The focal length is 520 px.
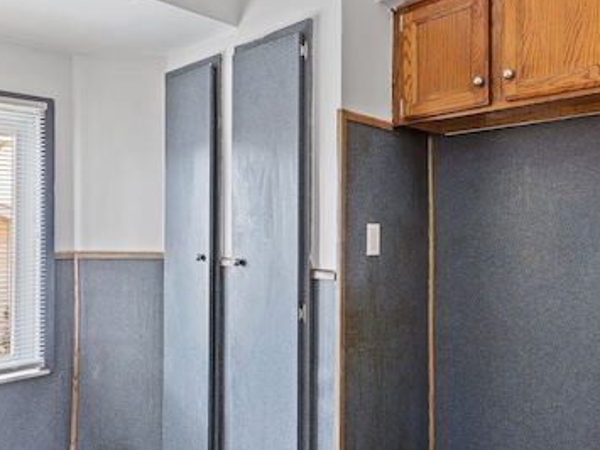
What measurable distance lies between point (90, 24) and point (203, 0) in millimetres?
522

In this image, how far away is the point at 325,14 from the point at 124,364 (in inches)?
75.7

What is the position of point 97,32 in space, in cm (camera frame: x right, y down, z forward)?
(-92, -86, 239)

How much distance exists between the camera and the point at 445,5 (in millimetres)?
1912

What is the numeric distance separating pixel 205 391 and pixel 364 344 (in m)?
0.83

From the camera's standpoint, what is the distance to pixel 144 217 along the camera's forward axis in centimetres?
272

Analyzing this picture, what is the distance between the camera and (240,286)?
220 centimetres

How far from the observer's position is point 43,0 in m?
2.02

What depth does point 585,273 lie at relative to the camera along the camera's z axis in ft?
6.09

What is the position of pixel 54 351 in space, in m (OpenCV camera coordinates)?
(-1.24, 0.64, 2.61)

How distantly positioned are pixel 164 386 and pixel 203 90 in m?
1.45

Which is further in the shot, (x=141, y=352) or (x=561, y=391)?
(x=141, y=352)

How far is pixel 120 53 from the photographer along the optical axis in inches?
105

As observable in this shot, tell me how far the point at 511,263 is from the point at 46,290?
2169 millimetres

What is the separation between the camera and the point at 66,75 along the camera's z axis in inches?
106

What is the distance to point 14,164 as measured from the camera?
2.53m

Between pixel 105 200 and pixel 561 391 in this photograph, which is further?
pixel 105 200

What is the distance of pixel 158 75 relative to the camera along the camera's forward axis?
2.73 m

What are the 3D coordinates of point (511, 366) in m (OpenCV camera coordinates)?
(0.82, 0.55, 2.02)

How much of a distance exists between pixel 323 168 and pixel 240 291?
2.14 feet

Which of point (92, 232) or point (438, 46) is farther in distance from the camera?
point (92, 232)
